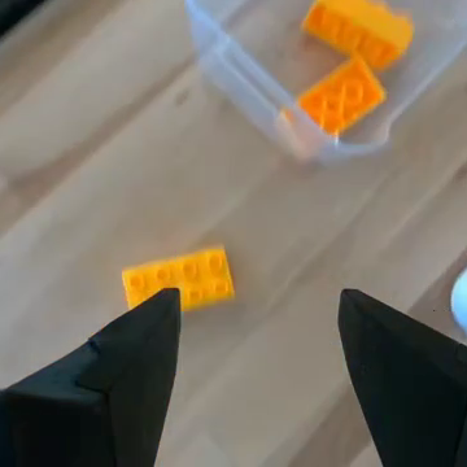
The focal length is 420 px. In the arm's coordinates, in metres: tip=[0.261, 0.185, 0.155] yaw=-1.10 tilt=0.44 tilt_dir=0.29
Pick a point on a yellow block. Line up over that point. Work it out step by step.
Yellow block: pixel (195, 273)
Going straight down, the gripper lands at: (226, 289)
Gap right in the image ~ -0.019 m
Gap up in the image ~ 0.010 m
Image right, in the arm's axes = (cos(yaw), sin(yaw)) = (cos(-1.10), sin(-1.10)) = (0.454, -0.891)
Image up, in the arm's axes = (-sin(yaw), cos(yaw)) = (0.891, 0.454)
Move = gap right * image right + gap up * image up = -0.019 * (0.454, -0.891) + 0.010 * (0.891, 0.454) = (0.000, 0.021) m
New position = tip + move = (0.261, 0.185) + (0.000, 0.021) = (0.261, 0.206) m
Distance to move = sqrt(0.000**2 + 0.021**2) = 0.021 m
Already lined up (within 0.02 m)? 0.021 >= 0.02, so no
